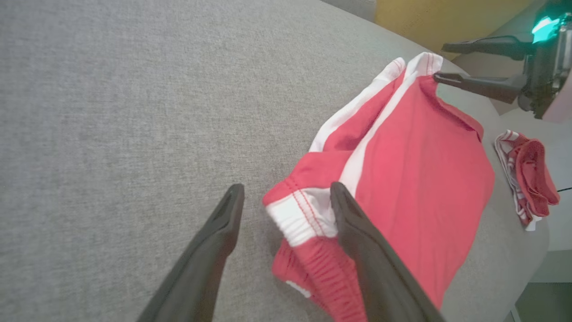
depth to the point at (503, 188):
332 millimetres
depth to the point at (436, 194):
177 millimetres
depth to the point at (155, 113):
123 millimetres
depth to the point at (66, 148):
99 millimetres
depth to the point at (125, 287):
93 millimetres
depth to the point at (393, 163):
130 millimetres
